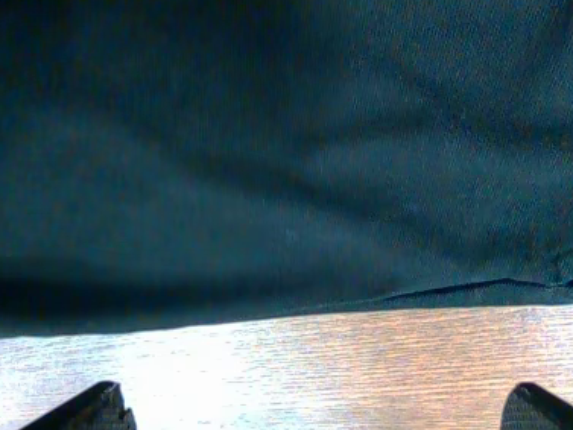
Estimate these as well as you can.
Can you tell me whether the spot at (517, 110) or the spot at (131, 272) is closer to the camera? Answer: the spot at (517, 110)
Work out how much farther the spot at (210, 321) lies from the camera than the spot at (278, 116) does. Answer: 4.8 centimetres
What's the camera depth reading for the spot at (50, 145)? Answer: 19.2 centimetres
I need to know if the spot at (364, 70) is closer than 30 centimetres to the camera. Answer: yes
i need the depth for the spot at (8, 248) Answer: 22.3 centimetres
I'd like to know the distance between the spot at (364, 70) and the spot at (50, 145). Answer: 12.3 centimetres
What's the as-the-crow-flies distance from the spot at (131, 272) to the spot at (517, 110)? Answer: 15.9 centimetres
